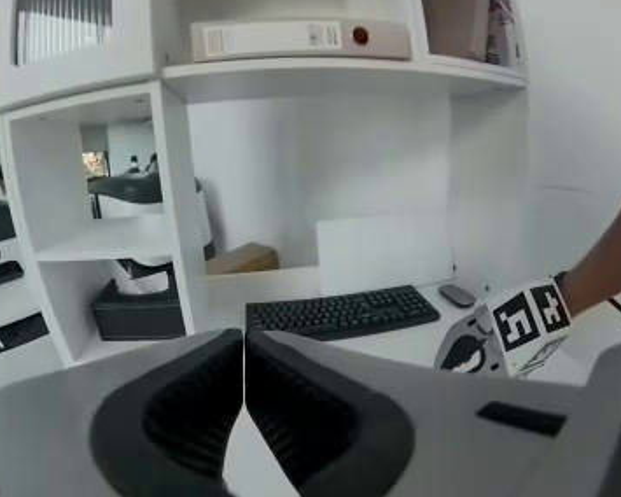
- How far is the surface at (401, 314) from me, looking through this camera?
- Estimated at 0.610 metres.
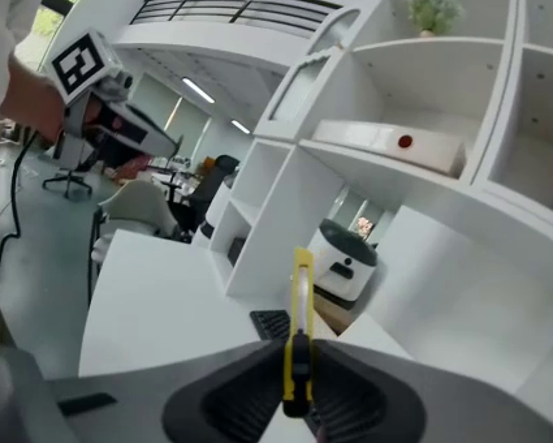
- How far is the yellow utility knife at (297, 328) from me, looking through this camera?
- Estimated at 0.107 metres.
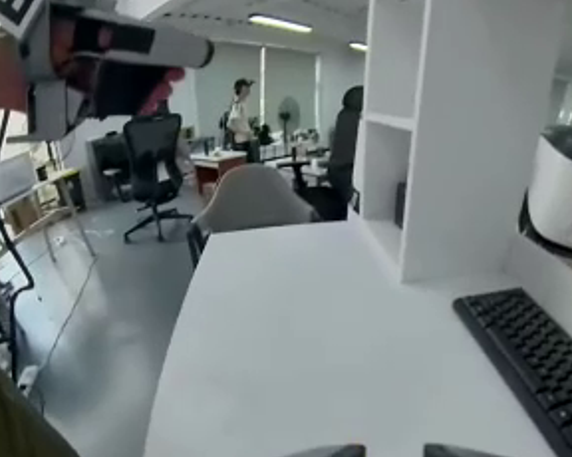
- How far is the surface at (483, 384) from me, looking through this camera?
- Estimated at 0.256 metres.
